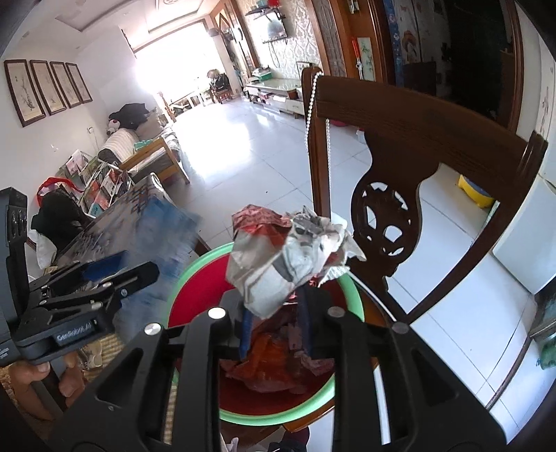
The point at [185, 62] is at a depth of 3.7m.
Of the point at [386, 144] and the point at [171, 193], the shallower in depth is the point at [386, 144].
Weighing the point at [141, 140] against the point at [354, 226] for camera distance, the nearer is the point at [354, 226].
From the viewpoint of this photo, the point at [122, 116] is 2.4m away.
Measured in 3D, the distance from the point at [141, 140] to the point at [354, 226] is 2.9m.
